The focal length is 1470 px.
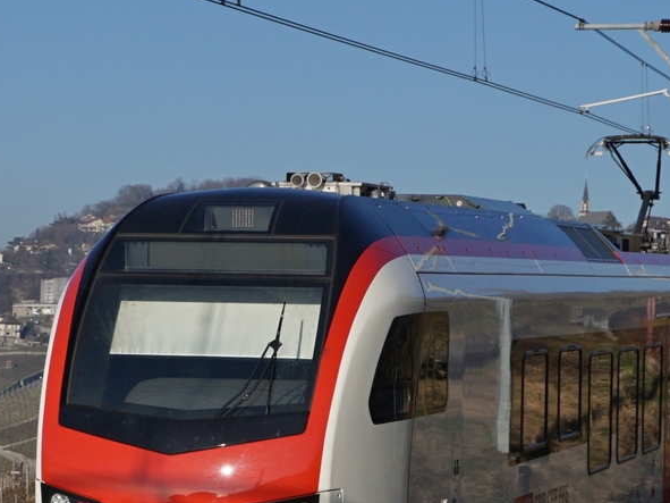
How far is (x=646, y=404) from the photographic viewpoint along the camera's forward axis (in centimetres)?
1573

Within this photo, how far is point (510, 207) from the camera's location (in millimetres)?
14473

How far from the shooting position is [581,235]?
50.7 ft

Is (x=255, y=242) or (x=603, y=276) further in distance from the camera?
(x=603, y=276)

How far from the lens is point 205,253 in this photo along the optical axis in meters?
10.4

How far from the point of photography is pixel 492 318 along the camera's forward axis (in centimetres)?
1167

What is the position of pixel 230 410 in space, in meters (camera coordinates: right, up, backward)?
(-0.70, -1.06, -9.74)

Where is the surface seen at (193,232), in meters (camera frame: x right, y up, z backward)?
(-1.02, 0.14, -10.56)

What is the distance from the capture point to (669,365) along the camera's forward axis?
16.6 metres

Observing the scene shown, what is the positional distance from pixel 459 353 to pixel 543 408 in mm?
1909

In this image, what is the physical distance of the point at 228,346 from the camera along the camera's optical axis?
10.0 meters

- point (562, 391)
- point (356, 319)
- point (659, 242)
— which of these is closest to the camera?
point (356, 319)

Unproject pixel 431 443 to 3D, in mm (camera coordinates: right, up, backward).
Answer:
(690, -1375, -10468)

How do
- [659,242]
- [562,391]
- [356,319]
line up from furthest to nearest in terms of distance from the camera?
[659,242], [562,391], [356,319]

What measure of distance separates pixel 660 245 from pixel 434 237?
318 inches

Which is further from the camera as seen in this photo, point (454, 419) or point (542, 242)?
point (542, 242)

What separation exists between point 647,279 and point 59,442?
834cm

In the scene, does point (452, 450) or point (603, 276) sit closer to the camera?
point (452, 450)

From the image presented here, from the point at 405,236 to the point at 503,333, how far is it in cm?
149

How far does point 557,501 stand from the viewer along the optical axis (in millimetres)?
13008

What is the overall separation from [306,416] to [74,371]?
1.81 meters

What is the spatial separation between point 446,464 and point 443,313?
3.63ft

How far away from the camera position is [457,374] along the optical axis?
1097cm
